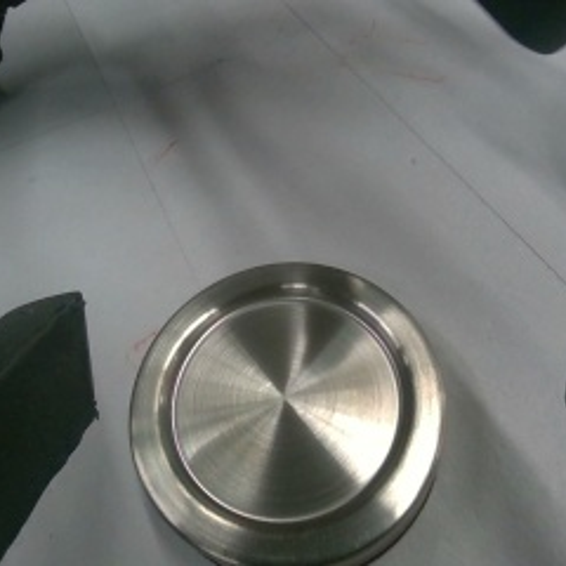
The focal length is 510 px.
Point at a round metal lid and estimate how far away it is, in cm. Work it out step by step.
Pixel: (288, 406)
Opposite edges: (133, 413), (439, 413)
Apparent span = 439 - 133 = 306 px
Actual span ≈ 6.8 cm
Distance = focal length * actual span / apparent span = 510 * 6.8 / 306 = 11.3 cm
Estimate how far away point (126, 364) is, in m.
0.146
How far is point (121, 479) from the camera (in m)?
0.128
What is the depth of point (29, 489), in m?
0.071
